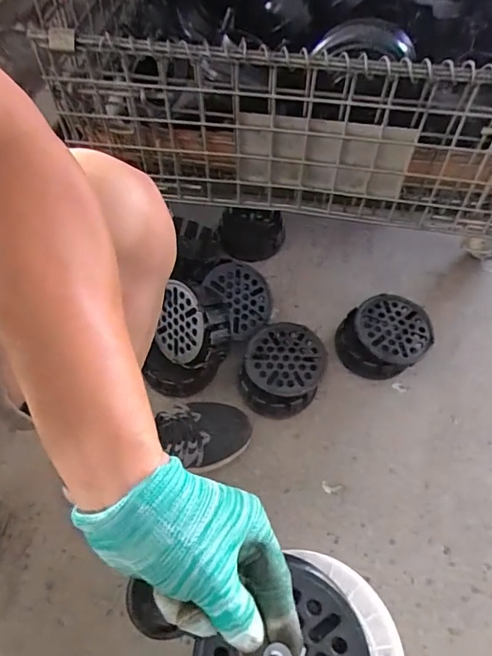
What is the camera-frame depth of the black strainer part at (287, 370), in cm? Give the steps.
Opposite edges: (282, 322), (282, 419)
True size parallel to the image plane ≈ 16.2 cm
Size in the image = 419 − 322 = 97 px
Focal length ≈ 480 px
Distance from the camera = focal length × true size ÷ size in the image = 480 × 16.2 ÷ 97 = 80.2 cm
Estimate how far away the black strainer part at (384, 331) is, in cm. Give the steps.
Opposite edges: (334, 336), (434, 336)
True size parallel to the image plane ≈ 17.3 cm
Size in the image = 434 − 334 = 100 px
Distance from the camera = focal length × true size ÷ size in the image = 480 × 17.3 ÷ 100 = 83.0 cm
